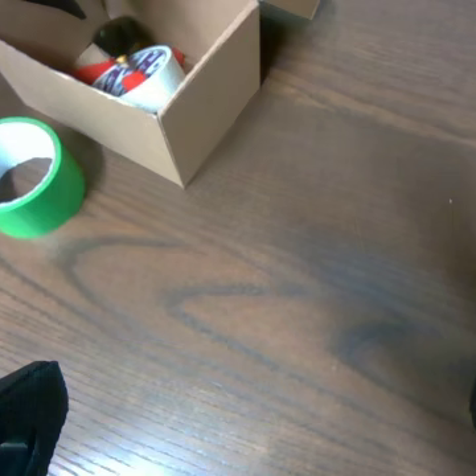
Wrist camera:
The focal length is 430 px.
If the image were rotated 180 degrees, which side would the green tape roll be on, left or right? Right
Would turning the camera left swing it away from or toward the green tape roll? Toward
